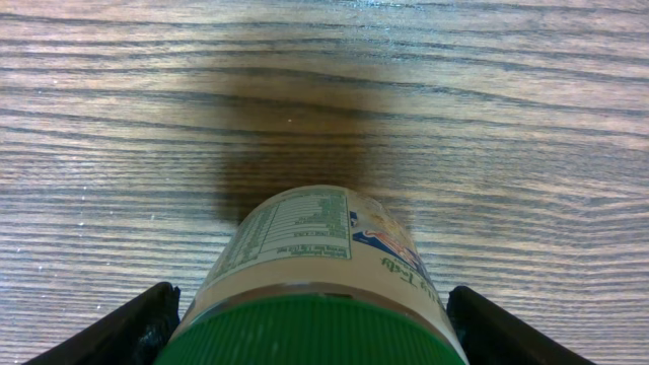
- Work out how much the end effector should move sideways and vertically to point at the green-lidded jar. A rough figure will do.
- Left 0.00m / up 0.03m
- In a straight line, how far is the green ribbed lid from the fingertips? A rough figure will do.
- 0.04m
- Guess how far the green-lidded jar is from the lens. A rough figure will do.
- 0.06m
